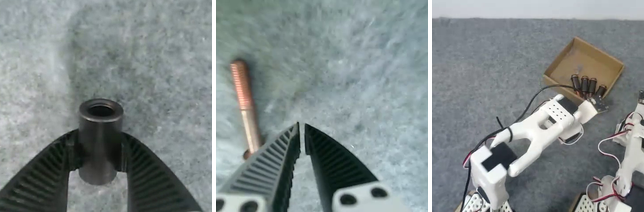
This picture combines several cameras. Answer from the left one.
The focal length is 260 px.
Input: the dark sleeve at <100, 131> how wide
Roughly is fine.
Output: 2 cm
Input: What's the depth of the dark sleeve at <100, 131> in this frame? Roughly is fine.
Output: 11 cm
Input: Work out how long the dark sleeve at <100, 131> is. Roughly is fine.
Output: 4 cm
